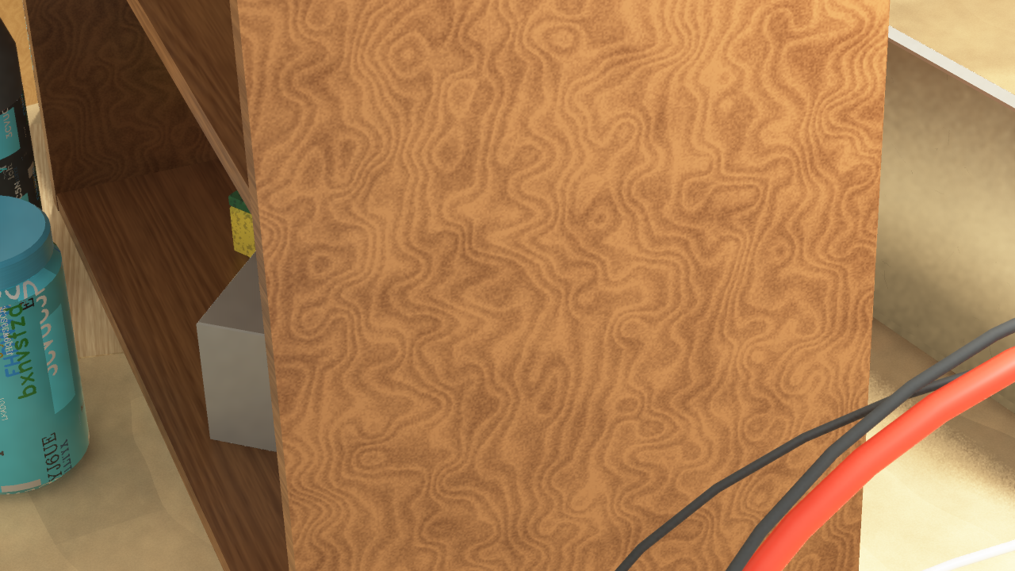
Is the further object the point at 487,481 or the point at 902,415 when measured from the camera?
the point at 487,481

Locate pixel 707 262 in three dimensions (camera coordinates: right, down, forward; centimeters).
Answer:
(7.6, -0.9, 95.7)

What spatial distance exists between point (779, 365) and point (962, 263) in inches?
8.16

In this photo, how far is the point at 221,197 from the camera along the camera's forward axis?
1383mm

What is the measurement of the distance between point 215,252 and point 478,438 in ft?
1.342

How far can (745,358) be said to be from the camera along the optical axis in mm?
989

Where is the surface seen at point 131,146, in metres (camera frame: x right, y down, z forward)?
(-0.208, -0.077, 1.394)

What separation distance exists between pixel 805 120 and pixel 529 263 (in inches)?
4.61

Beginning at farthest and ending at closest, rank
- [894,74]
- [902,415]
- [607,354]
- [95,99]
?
1. [95,99]
2. [894,74]
3. [607,354]
4. [902,415]

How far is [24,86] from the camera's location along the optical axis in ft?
7.991

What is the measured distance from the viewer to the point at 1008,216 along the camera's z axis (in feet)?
3.649

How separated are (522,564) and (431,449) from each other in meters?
0.076

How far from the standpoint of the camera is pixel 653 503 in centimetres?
101.0

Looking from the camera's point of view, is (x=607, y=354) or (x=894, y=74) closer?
(x=607, y=354)

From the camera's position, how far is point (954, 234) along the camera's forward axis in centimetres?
116.3

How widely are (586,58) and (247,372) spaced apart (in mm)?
335

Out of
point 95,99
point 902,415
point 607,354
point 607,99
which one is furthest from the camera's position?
point 95,99

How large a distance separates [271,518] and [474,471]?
0.667 ft

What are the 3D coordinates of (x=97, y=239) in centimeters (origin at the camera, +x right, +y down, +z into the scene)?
(-22.0, -2.5, 135.1)

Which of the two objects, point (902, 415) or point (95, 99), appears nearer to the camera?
point (902, 415)

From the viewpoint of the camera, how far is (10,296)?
1126mm

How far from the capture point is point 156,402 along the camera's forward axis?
4.013 ft

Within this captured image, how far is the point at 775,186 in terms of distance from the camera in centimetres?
95.1
